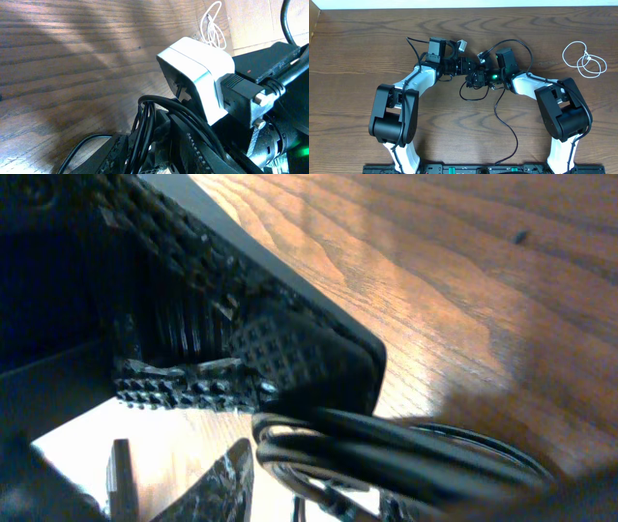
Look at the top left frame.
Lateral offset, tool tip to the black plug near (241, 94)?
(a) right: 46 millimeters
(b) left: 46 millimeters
(a) right: 46 millimeters

